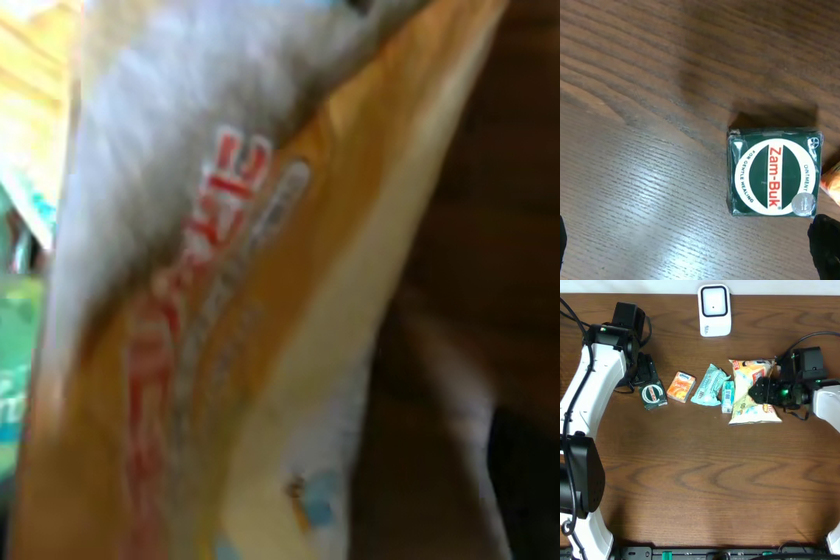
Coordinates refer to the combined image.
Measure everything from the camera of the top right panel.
Q: The green Zam-Buk box at column 775, row 173 — how far ahead of the fingertips along the approach axis (m)?
A: 0.076 m
Q: The green Zam-Buk box at column 775, row 173, left of the hand or right of it?
A: right
